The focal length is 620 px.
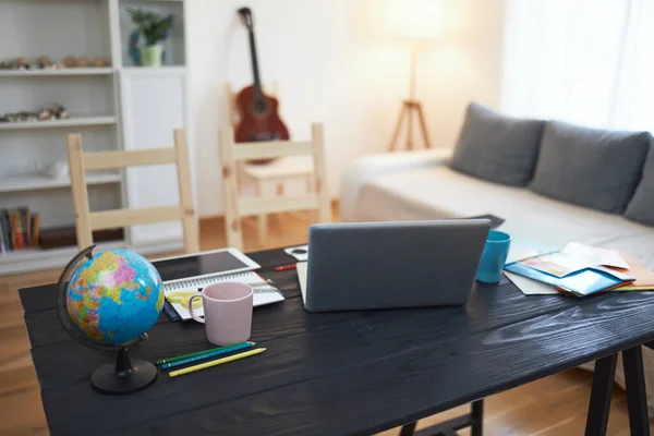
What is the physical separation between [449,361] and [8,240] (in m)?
2.74

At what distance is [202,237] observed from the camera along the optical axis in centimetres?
361

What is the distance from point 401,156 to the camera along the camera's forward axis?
11.3ft

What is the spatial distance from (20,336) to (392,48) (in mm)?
2981

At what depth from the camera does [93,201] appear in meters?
3.48

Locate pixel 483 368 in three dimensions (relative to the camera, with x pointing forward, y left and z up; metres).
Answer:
(1.01, -0.25, -0.25)

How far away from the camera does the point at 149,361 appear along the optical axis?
1020mm

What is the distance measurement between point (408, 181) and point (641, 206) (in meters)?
1.09

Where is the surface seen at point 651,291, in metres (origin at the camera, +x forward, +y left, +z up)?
(1.33, -0.69, -0.16)

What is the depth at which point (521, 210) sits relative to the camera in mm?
2699

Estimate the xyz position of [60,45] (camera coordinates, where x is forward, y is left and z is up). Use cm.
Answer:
(322, 138, 89)

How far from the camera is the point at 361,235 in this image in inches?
43.9

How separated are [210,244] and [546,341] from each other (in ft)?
8.45

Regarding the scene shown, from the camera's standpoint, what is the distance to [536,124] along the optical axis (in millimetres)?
3057

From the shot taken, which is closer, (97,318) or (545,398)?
(97,318)

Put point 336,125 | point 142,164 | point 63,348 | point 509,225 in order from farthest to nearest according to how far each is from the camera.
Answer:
point 336,125
point 509,225
point 142,164
point 63,348

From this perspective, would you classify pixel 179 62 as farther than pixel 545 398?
Yes

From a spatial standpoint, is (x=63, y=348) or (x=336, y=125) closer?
(x=63, y=348)

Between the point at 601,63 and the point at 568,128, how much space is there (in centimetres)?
48

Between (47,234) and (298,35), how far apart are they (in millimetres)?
1923

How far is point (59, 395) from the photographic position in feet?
3.04

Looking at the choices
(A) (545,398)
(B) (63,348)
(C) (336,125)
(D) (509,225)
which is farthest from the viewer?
(C) (336,125)

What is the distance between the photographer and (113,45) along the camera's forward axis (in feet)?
9.98
